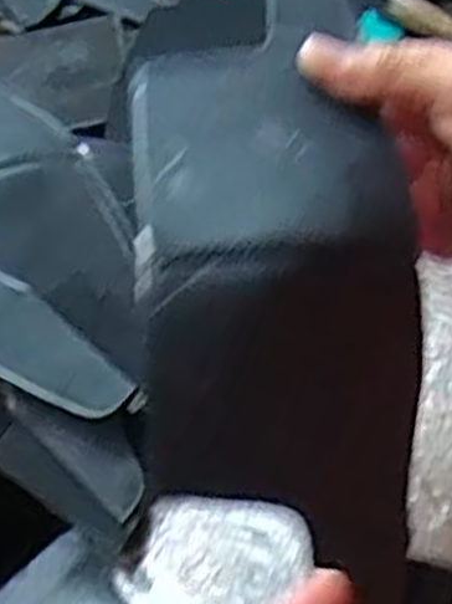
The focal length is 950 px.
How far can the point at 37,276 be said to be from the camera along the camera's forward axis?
43.4cm

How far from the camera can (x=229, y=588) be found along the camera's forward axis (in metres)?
0.41

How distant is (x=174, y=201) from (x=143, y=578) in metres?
0.19

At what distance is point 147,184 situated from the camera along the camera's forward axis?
29.0 cm

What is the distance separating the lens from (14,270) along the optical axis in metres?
0.43

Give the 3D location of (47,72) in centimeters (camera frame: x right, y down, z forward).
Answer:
(-12.4, -16.1, 66.5)

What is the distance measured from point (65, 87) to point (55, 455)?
1.019ft

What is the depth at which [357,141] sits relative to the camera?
30.9cm

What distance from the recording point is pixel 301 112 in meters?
0.31

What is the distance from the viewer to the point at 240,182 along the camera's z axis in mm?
290

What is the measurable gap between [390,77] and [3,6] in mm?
534

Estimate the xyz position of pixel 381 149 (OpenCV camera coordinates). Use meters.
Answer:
(0.052, -0.051, 0.311)

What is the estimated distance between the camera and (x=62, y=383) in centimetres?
42.1

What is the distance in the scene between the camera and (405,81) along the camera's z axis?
0.31 meters

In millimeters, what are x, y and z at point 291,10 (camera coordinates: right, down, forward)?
(23, -106, 335)
